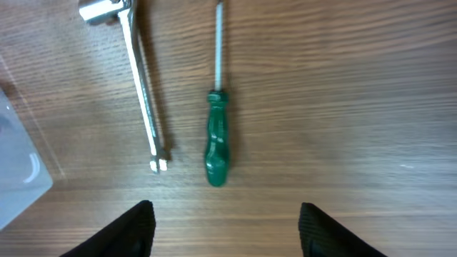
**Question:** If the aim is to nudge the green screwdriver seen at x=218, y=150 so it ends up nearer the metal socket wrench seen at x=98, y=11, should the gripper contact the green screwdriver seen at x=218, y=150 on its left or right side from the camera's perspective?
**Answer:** right

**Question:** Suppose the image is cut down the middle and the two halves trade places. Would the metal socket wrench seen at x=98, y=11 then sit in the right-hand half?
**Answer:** yes

